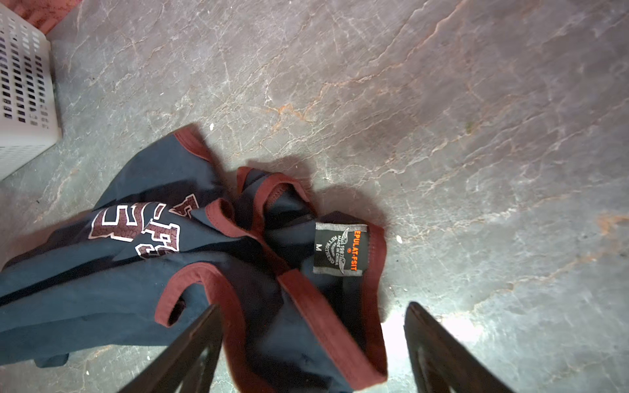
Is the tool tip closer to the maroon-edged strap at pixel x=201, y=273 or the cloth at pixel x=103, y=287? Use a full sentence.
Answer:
Relative to the fingertips, the closer of the maroon-edged strap at pixel x=201, y=273 and the cloth is the maroon-edged strap.
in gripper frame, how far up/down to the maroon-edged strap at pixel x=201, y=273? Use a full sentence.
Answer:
The TCP, moving up or down in the gripper's frame to center on the maroon-edged strap at pixel x=201, y=273, needs to go 1.9 inches down.
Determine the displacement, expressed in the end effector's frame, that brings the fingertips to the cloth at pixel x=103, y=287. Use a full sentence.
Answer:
The fingertips will meet the cloth at pixel x=103, y=287 after a gripper-frame move of 8.4 inches left, 3.9 inches down and 4.0 inches forward.
